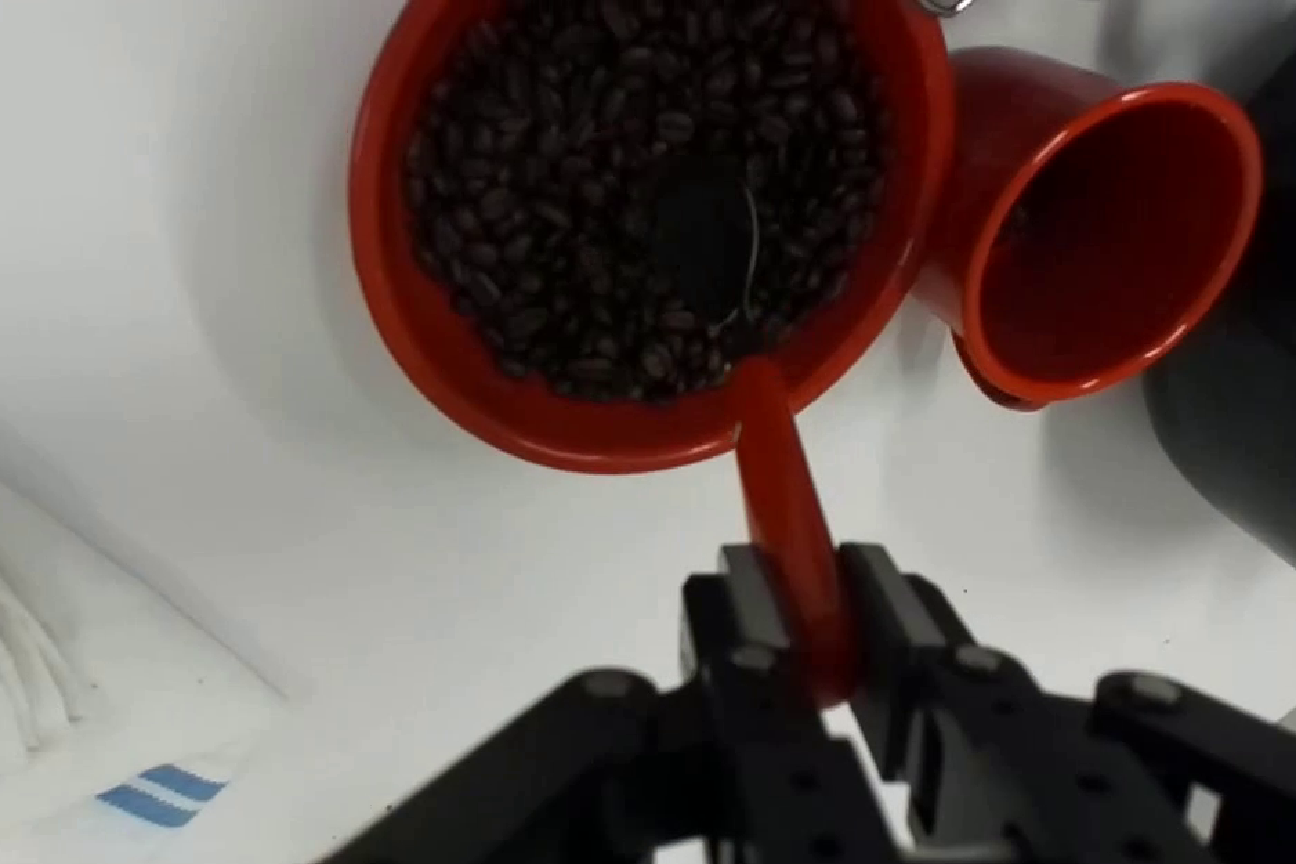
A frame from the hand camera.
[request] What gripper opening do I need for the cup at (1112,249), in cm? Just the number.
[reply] 9
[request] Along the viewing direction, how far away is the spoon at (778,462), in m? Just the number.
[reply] 0.18
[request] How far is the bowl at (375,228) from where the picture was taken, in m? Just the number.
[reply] 0.25
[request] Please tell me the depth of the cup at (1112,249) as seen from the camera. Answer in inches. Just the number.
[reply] 12
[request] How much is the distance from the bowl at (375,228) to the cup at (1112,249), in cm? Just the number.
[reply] 22
